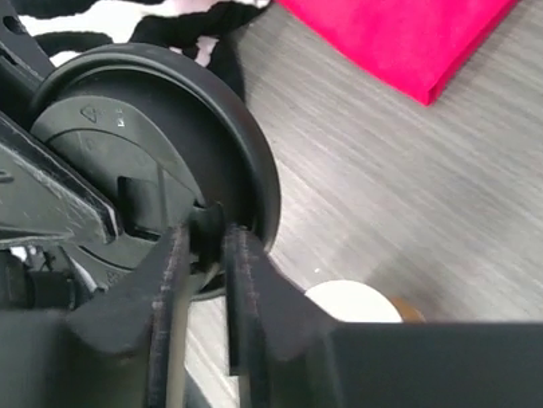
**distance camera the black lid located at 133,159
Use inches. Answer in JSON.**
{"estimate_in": 5.6}

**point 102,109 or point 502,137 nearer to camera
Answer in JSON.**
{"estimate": "point 102,109"}

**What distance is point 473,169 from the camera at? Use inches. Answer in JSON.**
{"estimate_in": 16.3}

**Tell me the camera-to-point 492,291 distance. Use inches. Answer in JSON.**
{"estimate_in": 15.6}

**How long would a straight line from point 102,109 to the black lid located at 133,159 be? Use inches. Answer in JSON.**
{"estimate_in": 0.6}

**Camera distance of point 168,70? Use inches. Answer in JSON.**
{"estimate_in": 5.5}

